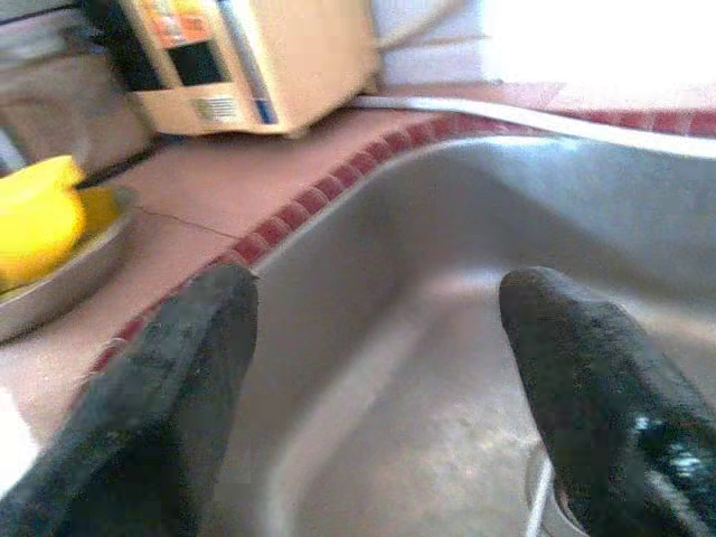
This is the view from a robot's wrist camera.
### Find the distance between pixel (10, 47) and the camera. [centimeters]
38.4 cm

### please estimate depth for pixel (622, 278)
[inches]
12.8 in

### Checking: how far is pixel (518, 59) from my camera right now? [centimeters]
37.7 cm

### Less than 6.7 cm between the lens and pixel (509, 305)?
nope

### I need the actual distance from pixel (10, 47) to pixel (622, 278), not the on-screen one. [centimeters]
53.4 cm

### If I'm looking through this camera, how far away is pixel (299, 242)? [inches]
11.8 in

